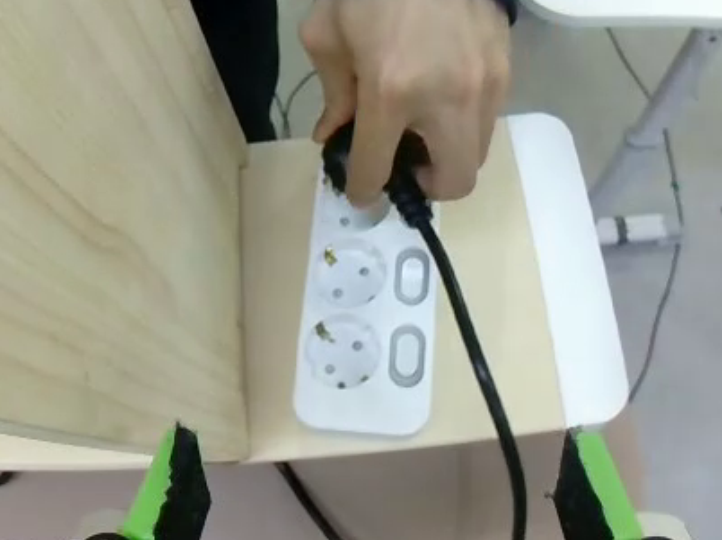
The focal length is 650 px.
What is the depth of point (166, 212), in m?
0.25
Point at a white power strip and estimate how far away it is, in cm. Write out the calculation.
Position in the image: (363, 379)
Edges: (359, 433), (379, 206)
Span in the image = √((379 - 359)² + (433 - 206)²) = 228 px
Actual span ≈ 12.2 cm
Distance = focal length · actual span / span in the image = 650 · 12.2 / 228 = 34.8 cm
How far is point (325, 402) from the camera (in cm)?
31.7
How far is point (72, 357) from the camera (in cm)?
15.2
